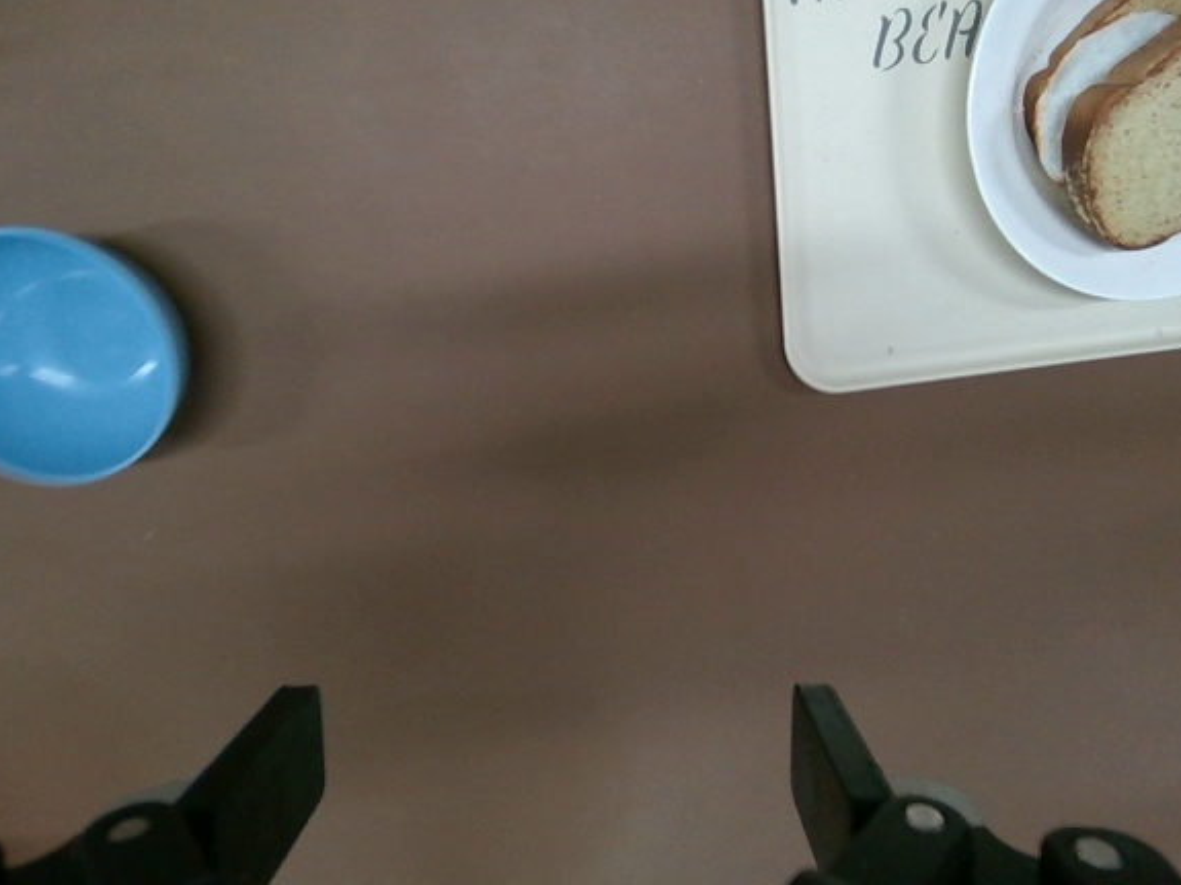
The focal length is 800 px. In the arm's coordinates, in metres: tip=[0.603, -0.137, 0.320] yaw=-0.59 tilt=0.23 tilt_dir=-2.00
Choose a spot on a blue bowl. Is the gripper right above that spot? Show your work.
Blue bowl: pixel (52, 356)
Spot straight below the gripper: (570, 339)
Offset right in the image ≈ -0.290 m
Offset up in the image ≈ 0.004 m
Image right, in the arm's axes = (cos(yaw), sin(yaw)) = (cos(-0.59), sin(-0.59)) = (0.831, -0.556)
Image up, in the arm's axes = (-sin(yaw), cos(yaw)) = (0.556, 0.831)
Move = offset right · image right + offset up · image up = -0.290 · (0.831, -0.556) + 0.004 · (0.556, 0.831) = (-0.239, 0.165) m
Goal = tip + move = (0.603, -0.137) + (-0.239, 0.165) = (0.364, 0.028) m
Distance to move = √((-0.239)² + 0.165²) = 0.290 m
Lined up (within 0.02 m)? 0.290 ≥ 0.02, so no
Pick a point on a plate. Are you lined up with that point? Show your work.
Plate: pixel (1013, 187)
Spot straight below the gripper: (570, 339)
Offset right in the image ≈ 0.253 m
Offset up in the image ≈ 0.081 m
Image right, in the arm's axes = (cos(yaw), sin(yaw)) = (cos(-0.59), sin(-0.59)) = (0.831, -0.556)
Image up, in the arm's axes = (-sin(yaw), cos(yaw)) = (0.556, 0.831)
Move = offset right · image right + offset up · image up = 0.253 · (0.831, -0.556) + 0.081 · (0.556, 0.831) = (0.255, -0.073) m
Goal = tip + move = (0.603, -0.137) + (0.255, -0.073) = (0.858, -0.210) m
Distance to move = √(0.255² + (-0.073)²) = 0.265 m
Lined up (within 0.02 m)? 0.265 ≥ 0.02, so no
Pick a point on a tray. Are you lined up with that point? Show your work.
Tray: pixel (873, 249)
Spot straight below the gripper: (570, 339)
Offset right in the image ≈ 0.179 m
Offset up in the image ≈ 0.048 m
Image right, in the arm's axes = (cos(yaw), sin(yaw)) = (cos(-0.59), sin(-0.59)) = (0.831, -0.556)
Image up, in the arm's axes = (-sin(yaw), cos(yaw)) = (0.556, 0.831)
Move = offset right · image right + offset up · image up = 0.179 · (0.831, -0.556) + 0.048 · (0.556, 0.831) = (0.175, -0.060) m
Goal = tip + move = (0.603, -0.137) + (0.175, -0.060) = (0.778, -0.197) m
Distance to move = √(0.175² + (-0.060)²) = 0.185 m
Lined up (within 0.02 m)? 0.185 ≥ 0.02, so no
